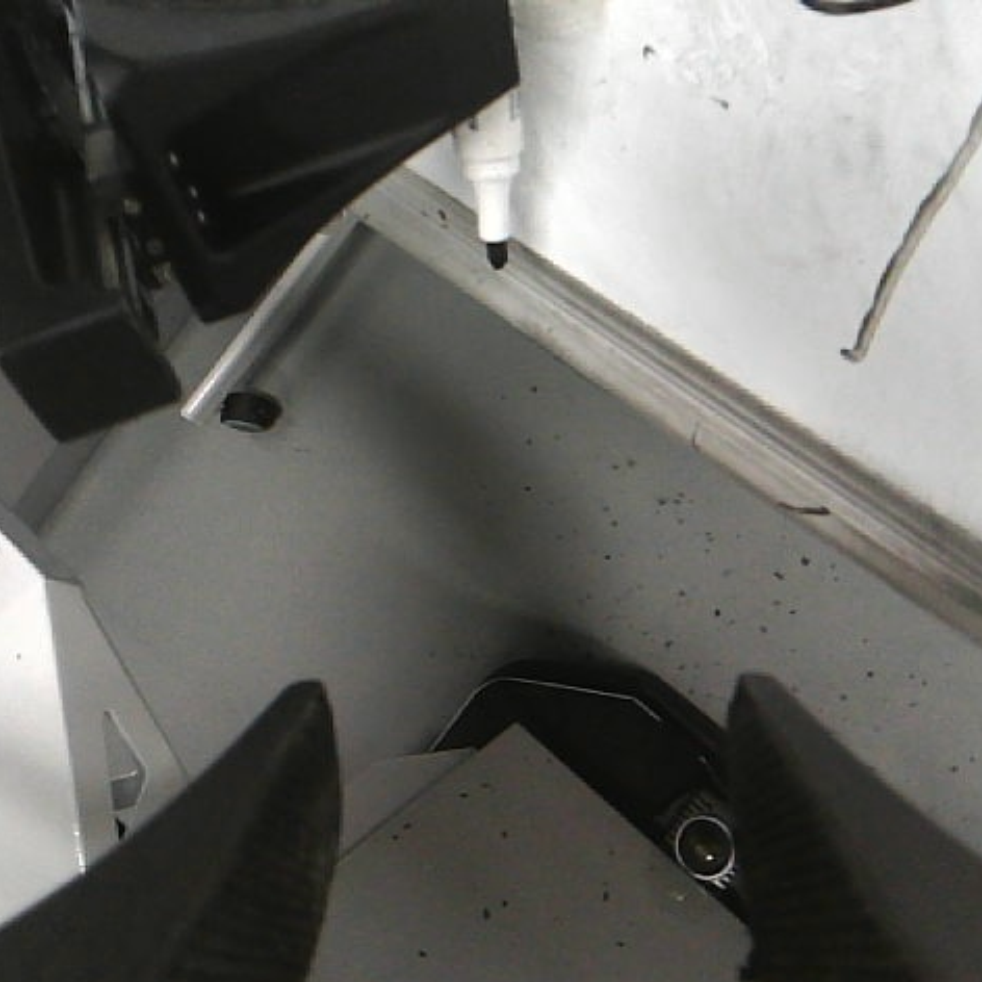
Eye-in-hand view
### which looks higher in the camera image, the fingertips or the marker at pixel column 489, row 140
the marker at pixel column 489, row 140

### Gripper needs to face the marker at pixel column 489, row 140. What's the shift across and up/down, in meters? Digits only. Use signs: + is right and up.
(-0.01, 0.06)

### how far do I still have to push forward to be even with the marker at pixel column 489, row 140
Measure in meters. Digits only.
0.12

